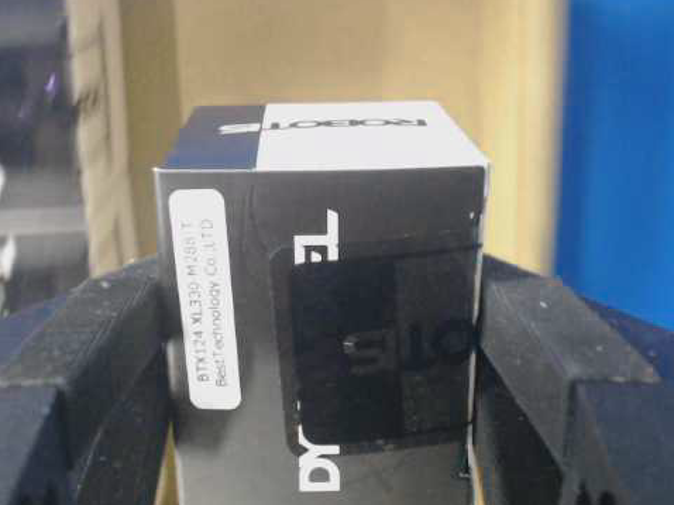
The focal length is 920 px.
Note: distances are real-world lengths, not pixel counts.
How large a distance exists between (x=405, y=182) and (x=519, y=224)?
4.95 inches

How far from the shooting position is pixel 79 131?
0.759 feet

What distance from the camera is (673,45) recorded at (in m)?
0.277

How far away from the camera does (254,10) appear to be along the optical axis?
26.9cm

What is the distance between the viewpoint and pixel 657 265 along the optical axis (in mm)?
302

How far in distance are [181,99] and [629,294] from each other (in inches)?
6.17

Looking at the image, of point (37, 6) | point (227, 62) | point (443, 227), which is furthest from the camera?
point (227, 62)

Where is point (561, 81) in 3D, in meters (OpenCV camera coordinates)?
(0.067, -0.051, 0.280)

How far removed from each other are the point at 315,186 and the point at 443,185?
1.7cm

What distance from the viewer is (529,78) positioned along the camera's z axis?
0.720 ft

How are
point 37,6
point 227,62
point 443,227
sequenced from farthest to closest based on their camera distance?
point 227,62
point 37,6
point 443,227

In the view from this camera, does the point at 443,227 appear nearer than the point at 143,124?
Yes

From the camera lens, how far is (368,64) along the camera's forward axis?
0.915 ft

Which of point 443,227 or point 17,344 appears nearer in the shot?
point 17,344

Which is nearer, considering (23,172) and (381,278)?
(381,278)

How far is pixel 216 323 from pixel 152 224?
0.169 m

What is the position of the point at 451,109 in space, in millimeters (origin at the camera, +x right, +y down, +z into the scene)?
(35, -44, 283)

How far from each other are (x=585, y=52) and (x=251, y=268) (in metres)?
0.181

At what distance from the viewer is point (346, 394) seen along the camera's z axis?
13.7cm

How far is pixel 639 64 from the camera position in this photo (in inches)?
10.98

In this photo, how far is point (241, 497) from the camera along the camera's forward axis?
0.145 meters

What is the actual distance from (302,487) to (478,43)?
169 millimetres

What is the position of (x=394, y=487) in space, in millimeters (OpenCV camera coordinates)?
(9, 37, 144)
